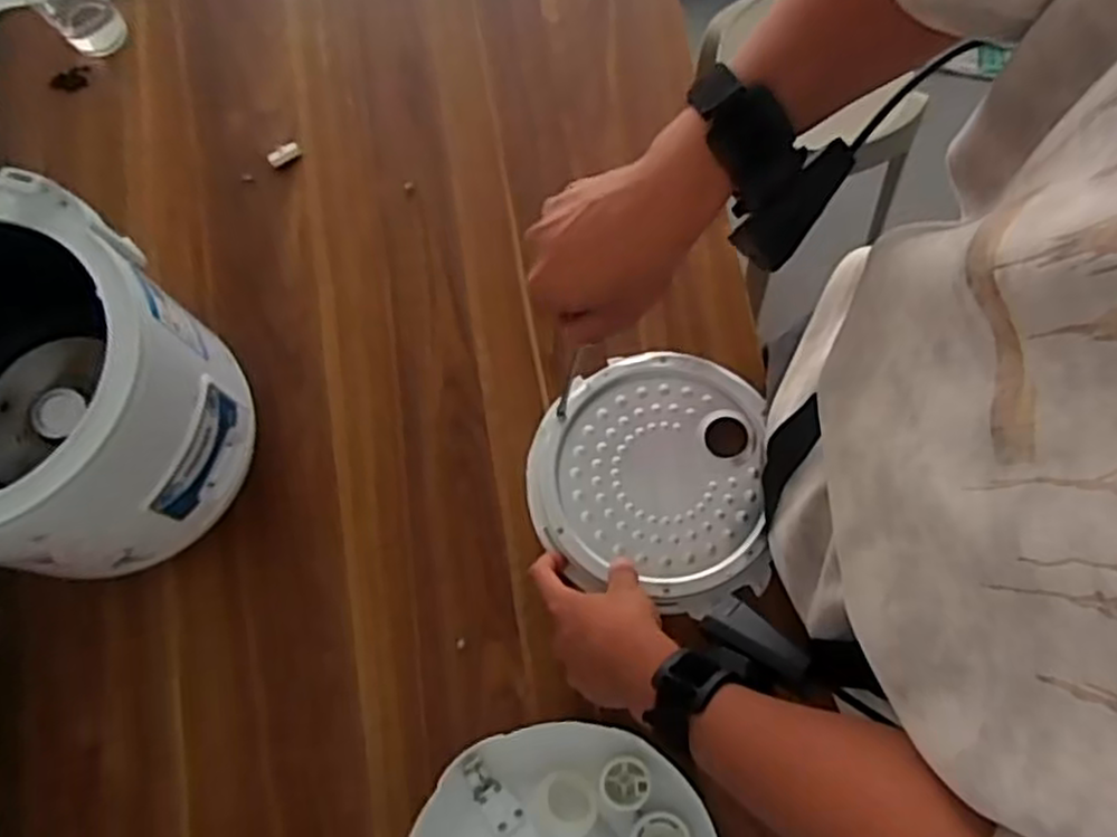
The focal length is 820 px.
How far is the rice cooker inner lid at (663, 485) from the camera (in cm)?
62.0
